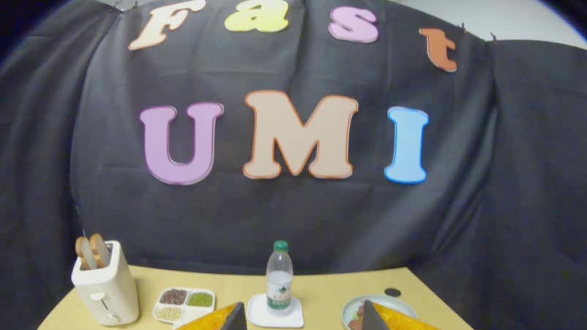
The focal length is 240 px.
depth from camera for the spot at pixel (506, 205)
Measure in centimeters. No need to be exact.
The camera is 64 cm from the spot at pixel (506, 205).

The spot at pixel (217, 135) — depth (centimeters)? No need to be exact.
Roughly 76 cm from the viewpoint.

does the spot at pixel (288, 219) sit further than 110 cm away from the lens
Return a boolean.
false

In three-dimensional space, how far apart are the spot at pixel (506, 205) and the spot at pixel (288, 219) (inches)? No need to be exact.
About 33 in apart.

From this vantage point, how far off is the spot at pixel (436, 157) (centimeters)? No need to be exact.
Roughly 79 cm.

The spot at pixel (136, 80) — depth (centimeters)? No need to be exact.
It's about 71 cm away.

